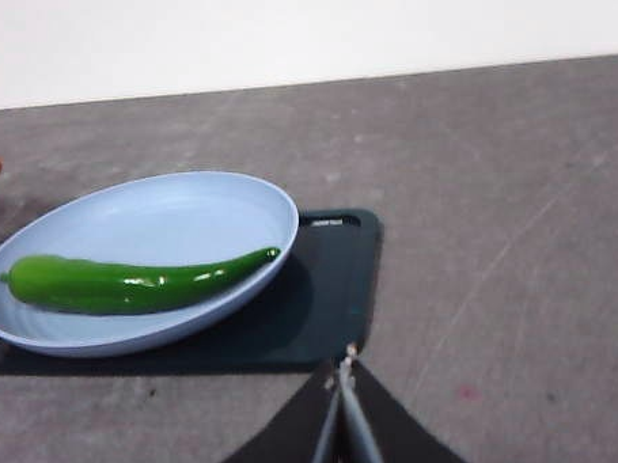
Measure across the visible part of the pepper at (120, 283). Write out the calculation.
Physical span ≈ 13.7 cm
Edge pixels: (9, 287), (243, 279)
Span in pixels = √((243 − 9)² + (287 − 279)²) = 234 px
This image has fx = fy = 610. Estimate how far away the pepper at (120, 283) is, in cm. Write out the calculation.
Distance = focal length × physical span ÷ span in pixels = 610 × 13.7 ÷ 234 = 35.7 cm
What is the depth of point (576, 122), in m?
0.535
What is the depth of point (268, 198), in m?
0.420
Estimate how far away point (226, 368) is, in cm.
32.2
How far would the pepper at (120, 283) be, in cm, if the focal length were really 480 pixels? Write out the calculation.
Distance = focal length × physical span ÷ span in pixels = 480 × 13.7 ÷ 234 = 28.1 cm
